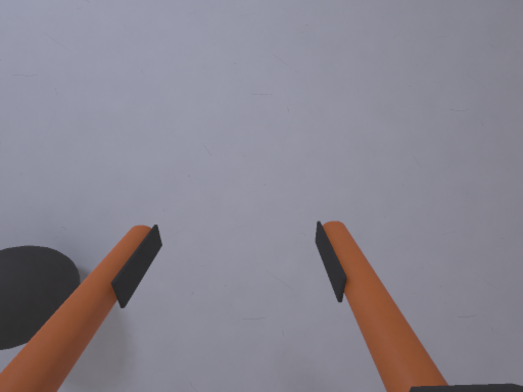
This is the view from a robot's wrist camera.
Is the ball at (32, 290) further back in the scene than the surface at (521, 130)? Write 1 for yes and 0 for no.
0
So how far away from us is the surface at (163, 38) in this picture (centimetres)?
21.8cm
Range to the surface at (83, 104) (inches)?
8.1in
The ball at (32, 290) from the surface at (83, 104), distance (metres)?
0.157m
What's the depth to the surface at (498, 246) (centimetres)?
23.6cm
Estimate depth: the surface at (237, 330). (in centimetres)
20.5cm
